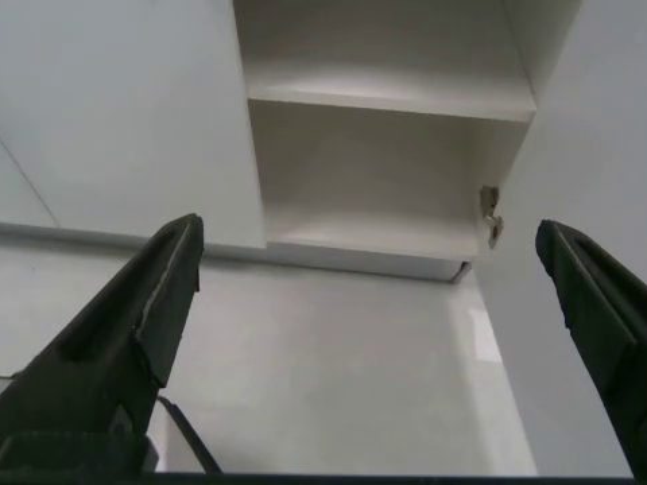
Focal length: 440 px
Query: how much farther is the point at 193,345 compared to the point at 65,68
Report lengths in millimeters.
Result: 165mm more distance.
Query: From the point at 489,177, how far is the point at 452,257 (millimeters)?
Result: About 147mm.
Query: How far from the point at 193,345 is the point at 65,68 (millimeters)?
Result: Straight line: 451mm.
Query: The point at 448,66 and the point at 252,365: how much farther off is the second one (millimeters)?
Result: Close to 116mm.
Query: For this image, determine the depth of the point at 489,177. Report lengths in millimeters.
Result: I'd say 695mm.
Query: From where this photo was taken, how far away is the point at 452,257 (millimeters)?
Result: Depth: 741mm.
Query: What is the distance between the camera and the point at 317,26 (millimeters)?
Result: 685mm, roughly.
